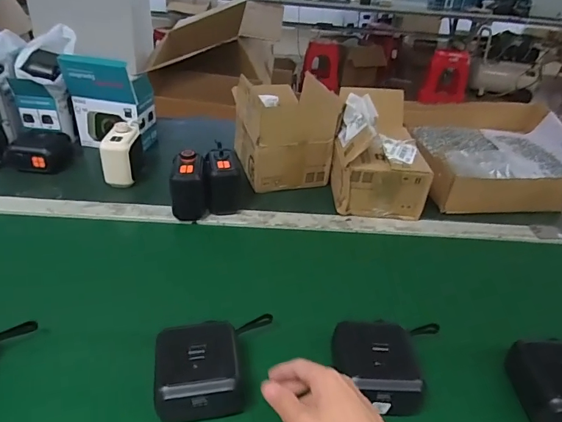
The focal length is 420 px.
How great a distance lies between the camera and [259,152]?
2.510 feet

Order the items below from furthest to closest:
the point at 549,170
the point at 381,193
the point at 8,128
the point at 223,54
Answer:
the point at 223,54, the point at 549,170, the point at 8,128, the point at 381,193

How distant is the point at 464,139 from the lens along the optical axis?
3.319 ft

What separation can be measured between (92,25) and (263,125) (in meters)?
1.90

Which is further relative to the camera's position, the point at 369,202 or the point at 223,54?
the point at 223,54

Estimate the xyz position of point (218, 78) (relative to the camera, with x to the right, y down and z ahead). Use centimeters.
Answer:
(-30.3, -64.3, 203.7)

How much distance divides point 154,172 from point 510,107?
3.155 ft

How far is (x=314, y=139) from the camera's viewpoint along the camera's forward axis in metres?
0.79

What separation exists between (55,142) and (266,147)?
16.45 inches

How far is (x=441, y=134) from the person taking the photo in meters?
1.05

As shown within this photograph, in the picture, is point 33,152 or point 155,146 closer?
point 33,152

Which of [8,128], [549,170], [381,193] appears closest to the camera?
[381,193]

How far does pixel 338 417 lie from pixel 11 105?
89.9 centimetres

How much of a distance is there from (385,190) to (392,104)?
0.23 m

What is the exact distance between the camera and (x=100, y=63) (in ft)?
2.63

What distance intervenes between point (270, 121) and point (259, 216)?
17.3 cm

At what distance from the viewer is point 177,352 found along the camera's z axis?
17.71 inches

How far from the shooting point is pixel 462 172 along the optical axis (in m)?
0.87

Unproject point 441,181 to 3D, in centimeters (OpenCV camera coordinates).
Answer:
(29.6, -5.5, 77.8)

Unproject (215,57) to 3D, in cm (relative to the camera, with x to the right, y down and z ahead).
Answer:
(-30.9, -72.5, 197.8)

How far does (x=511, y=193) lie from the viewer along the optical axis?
2.586 feet

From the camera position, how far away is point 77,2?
214.5 centimetres
